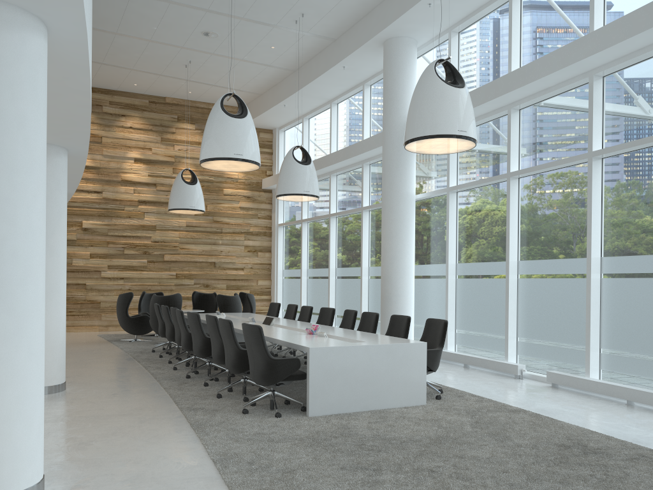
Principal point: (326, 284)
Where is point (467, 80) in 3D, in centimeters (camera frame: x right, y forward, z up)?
(255, 1022, 368)

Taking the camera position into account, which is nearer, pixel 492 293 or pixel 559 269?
pixel 559 269

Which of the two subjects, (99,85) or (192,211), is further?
(99,85)

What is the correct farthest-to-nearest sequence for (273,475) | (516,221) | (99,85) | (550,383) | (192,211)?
(99,85)
(192,211)
(516,221)
(550,383)
(273,475)

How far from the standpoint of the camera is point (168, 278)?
1633 centimetres

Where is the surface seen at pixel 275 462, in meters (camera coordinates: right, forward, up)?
(-0.40, 4.42, -1.39)

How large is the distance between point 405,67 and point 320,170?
4.14 meters

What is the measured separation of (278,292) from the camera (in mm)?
17375

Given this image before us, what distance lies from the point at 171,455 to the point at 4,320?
1.80m

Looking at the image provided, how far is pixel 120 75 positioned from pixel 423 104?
1080cm

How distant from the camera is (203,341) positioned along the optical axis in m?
8.04

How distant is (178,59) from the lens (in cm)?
1346

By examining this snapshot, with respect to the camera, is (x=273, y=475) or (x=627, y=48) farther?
(x=627, y=48)

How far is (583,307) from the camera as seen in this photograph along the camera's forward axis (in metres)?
7.83

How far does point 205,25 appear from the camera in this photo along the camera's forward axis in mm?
11699

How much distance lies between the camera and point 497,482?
403cm

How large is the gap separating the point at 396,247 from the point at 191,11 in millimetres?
6133

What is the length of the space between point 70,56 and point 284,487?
11.6 ft

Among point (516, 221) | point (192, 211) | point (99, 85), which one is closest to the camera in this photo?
point (516, 221)

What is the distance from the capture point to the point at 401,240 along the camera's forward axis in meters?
10.9

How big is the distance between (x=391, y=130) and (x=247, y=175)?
7336mm

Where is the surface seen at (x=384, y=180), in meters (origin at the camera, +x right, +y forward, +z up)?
(1.14, 11.02, 2.03)

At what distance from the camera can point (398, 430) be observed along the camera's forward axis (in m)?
5.39
